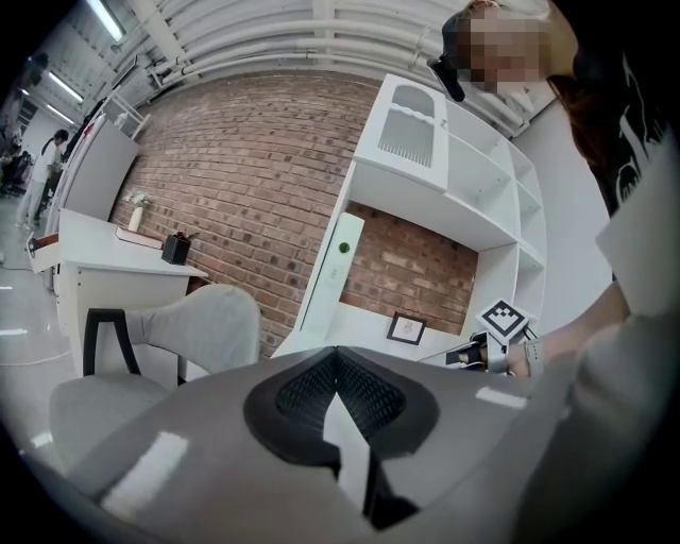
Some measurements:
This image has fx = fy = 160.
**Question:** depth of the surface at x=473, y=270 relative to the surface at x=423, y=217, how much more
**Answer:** Around 0.138 metres

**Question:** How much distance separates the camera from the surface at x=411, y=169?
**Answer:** Around 0.408 metres

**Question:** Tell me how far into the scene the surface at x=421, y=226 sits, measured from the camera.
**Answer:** Around 0.744 metres

